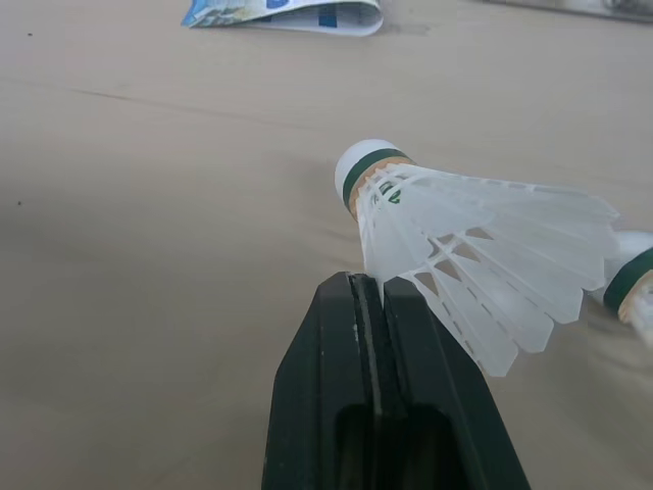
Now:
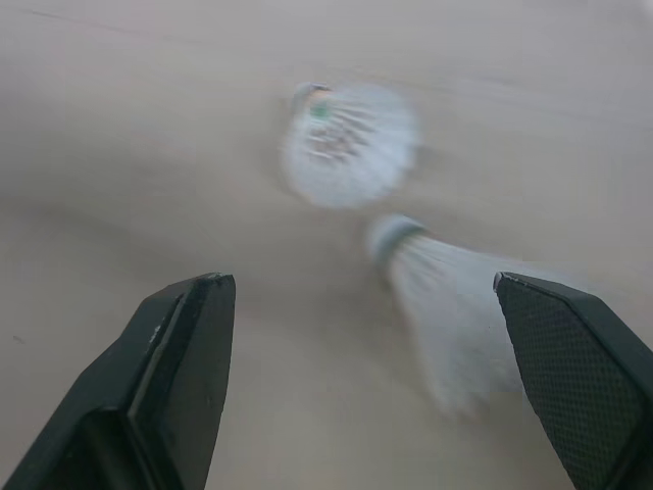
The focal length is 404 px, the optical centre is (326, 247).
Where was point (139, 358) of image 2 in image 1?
on the gripper
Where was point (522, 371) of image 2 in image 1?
on the gripper
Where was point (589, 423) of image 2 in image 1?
on the gripper
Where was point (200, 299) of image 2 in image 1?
on the gripper
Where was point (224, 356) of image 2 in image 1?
on the gripper
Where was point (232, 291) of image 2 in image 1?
on the gripper
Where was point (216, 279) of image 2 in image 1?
on the gripper
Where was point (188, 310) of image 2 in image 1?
on the gripper
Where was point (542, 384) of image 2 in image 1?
on the gripper
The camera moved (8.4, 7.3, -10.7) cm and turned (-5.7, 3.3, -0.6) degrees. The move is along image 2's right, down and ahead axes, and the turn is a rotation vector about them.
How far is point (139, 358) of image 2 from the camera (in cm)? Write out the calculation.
Match in image 1: it moves with the camera, so can't triangulate
Estimated depth ≈ 6.0 cm
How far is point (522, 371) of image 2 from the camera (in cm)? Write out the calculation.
Match in image 1: it moves with the camera, so can't triangulate
Estimated depth ≈ 9.0 cm
